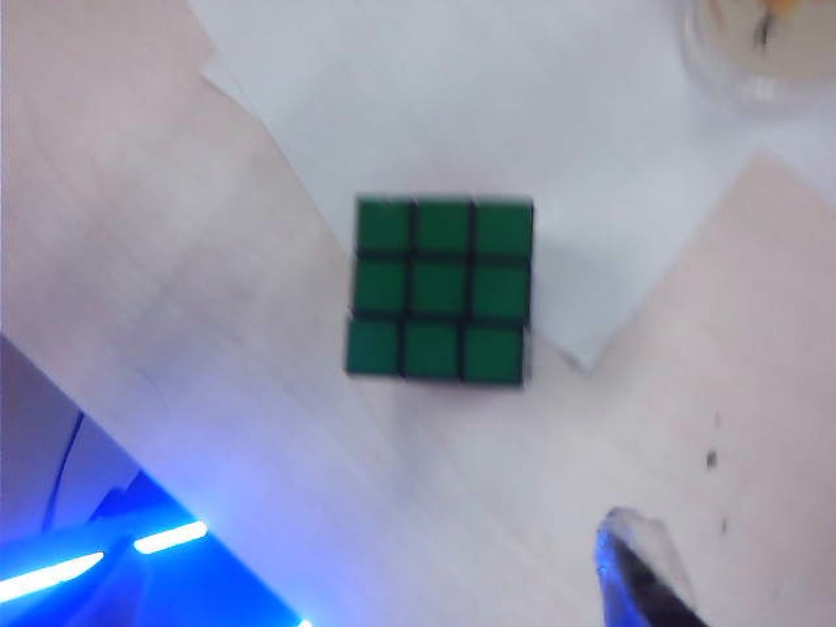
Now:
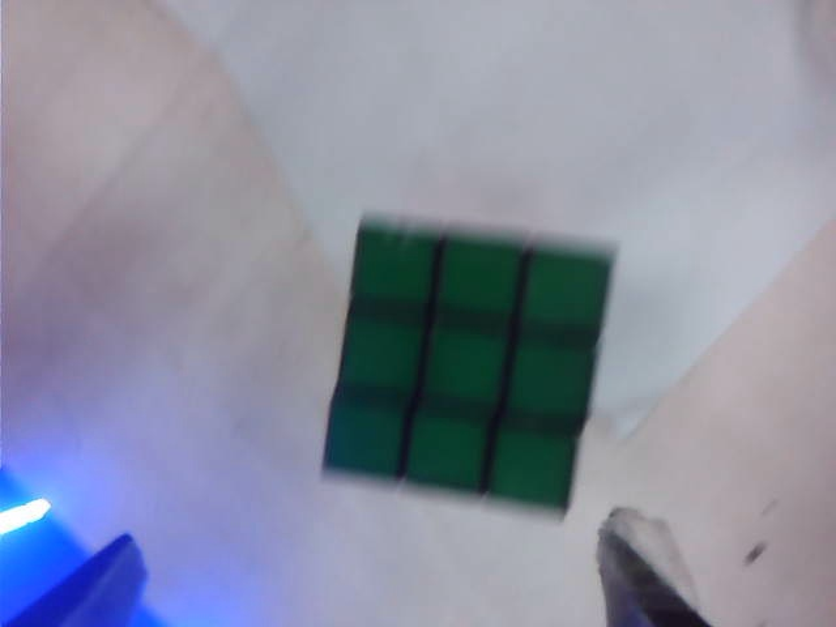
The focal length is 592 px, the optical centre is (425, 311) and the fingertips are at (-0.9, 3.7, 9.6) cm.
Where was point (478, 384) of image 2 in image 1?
[449, 300]
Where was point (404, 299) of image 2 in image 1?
[392, 248]
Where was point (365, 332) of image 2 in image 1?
[367, 271]
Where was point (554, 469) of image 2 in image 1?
[510, 356]
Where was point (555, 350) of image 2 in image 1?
[500, 271]
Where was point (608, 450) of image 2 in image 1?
[573, 378]
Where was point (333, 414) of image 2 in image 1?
[350, 330]
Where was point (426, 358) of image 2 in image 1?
[411, 285]
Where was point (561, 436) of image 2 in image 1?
[512, 331]
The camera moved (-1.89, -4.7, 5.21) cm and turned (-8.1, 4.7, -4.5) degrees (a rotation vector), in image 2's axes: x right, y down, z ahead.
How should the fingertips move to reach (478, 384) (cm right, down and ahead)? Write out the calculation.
In image 1: (449, 300)
Lens distortion: small
With the camera's turn undone = (449, 300) rotated by (8.1, -4.7, 4.5) degrees = (404, 216)
Shift in y = 216 - 384 = -168 px
Pixels from centre = 216 - 311 = -95 px
Depth = (focal length * move down - pixels from centre * move ahead) / shift = (592 * (-4.7) - (-95) * 5.21) / (-168) = (-2782.4 - (-494.95)) / (-168) = -2287.45 / (-168) = 13.6 cm
Right of the camera = (x - centre x) * depth / focal length = (478 - 425) * 13.6 / 592 = 1.2 cm
Down from the camera = (y - centre y) * depth / focal length = (384 - 311) * 13.6 / 592 = 1.7 cm
Offset = (right, down, depth) - fingertips = (1.2, 1.7, 13.6) - (-0.9, 3.7, 9.6) = (2.1, -2.0, 4.0) cm
Would the fingertips close on that exact spot? no
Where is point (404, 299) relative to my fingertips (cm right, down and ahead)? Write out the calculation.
In image 1: (392, 248)
Lens distortion: small
With the camera's turn undone = (392, 248) rotated by (8.1, -4.7, 4.5) degrees = (350, 156)
Shift in y = 156 - 299 = -143 px
Pixels from centre = 156 - 311 = -155 px
Depth = (focal length * move down - pixels from centre * move ahead) / shift = (592 * (-4.7) - (-155) * 5.21) / (-143) = (-2782.4 - (-807.55)) / (-143) = -1974.85 / (-143) = 13.8 cm
Right of the camera = (x - centre x) * depth / focal length = (404 - 425) * 13.8 / 592 = -0.5 cm
Down from the camera = (y - centre y) * depth / focal length = (299 - 311) * 13.8 / 592 = -0.3 cm
Offset = (right, down, depth) - fingertips = (-0.5, -0.3, 13.8) - (-0.9, 3.7, 9.6) = (0.4, -4.0, 4.2) cm
Would the fingertips close on that exact spot? no
